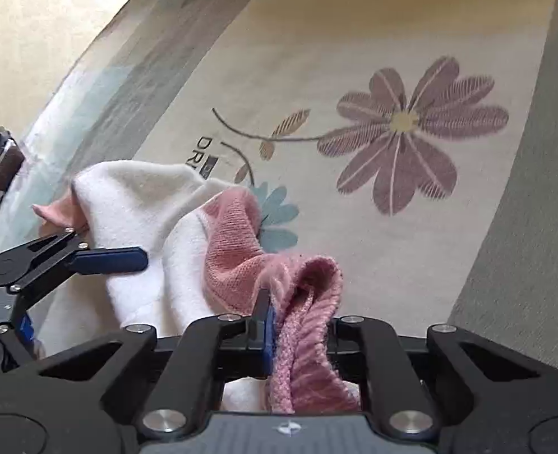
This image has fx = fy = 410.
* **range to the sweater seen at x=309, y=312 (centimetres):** 14
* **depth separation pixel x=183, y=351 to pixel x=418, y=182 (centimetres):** 11
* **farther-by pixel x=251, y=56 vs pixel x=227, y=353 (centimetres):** 26
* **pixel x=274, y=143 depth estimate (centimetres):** 28
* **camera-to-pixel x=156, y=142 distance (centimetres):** 39
